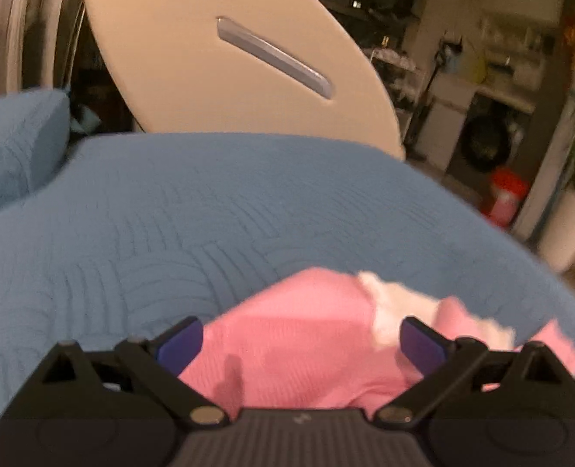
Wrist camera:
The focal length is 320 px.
> How far does the camera sit from point x=408, y=185? Answer in a sentence.
In camera coordinates, point x=408, y=185 has a depth of 24.1 inches.
> Find out if point x=293, y=144 is farther than 13 inches from the camera
yes
> Which object, point x=106, y=101 or point x=277, y=47, has more distance to the camera? Answer in a sentence.
Depth comparison of point x=106, y=101 and point x=277, y=47: the farther is point x=106, y=101.
> Range to point x=536, y=124? Answer in a sentence.
Seen from the camera, point x=536, y=124 lies at a depth of 61.8 inches.
> How far off is point x=126, y=195 from whoever took this picture? Answer in a sentence.
The scene depth at point x=126, y=195 is 14.7 inches.
> Looking at this photo, what's the depth of point x=264, y=228? Answer in a sentence.
Along the camera's viewing axis, point x=264, y=228 is 14.2 inches out.
